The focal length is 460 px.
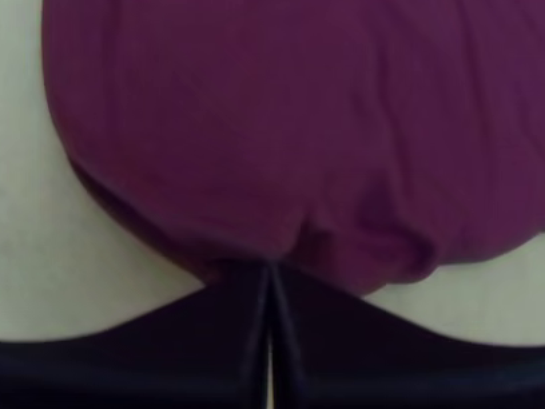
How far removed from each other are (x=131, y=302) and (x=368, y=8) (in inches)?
5.82

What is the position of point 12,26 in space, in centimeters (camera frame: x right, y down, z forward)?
(-9.6, -6.3, 14.0)

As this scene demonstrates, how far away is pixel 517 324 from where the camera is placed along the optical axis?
0.641 ft

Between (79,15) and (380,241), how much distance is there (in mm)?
139

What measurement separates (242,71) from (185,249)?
0.218 ft

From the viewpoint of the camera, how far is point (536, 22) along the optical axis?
0.208 metres

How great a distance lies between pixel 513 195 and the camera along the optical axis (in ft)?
0.630

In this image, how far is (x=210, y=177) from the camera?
0.156m

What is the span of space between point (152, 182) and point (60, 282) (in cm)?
4.7

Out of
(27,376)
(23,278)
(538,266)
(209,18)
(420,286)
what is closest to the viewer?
(27,376)

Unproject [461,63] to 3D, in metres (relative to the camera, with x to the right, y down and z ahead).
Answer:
(0.086, -0.062, 0.190)

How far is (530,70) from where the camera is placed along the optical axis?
0.204 metres

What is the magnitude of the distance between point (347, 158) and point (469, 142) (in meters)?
0.061

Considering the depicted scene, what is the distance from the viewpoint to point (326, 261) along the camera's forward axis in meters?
0.164

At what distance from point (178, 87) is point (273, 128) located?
0.121ft

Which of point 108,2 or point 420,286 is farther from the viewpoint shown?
point 420,286

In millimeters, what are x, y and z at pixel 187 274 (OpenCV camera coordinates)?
(-28, 24, 151)

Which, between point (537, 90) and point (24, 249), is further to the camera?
point (537, 90)

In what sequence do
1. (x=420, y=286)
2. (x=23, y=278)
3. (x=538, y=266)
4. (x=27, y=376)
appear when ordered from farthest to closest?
(x=538, y=266) → (x=420, y=286) → (x=23, y=278) → (x=27, y=376)

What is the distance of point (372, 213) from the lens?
171 mm

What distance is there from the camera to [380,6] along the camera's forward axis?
0.180 m

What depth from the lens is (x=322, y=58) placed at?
171 millimetres
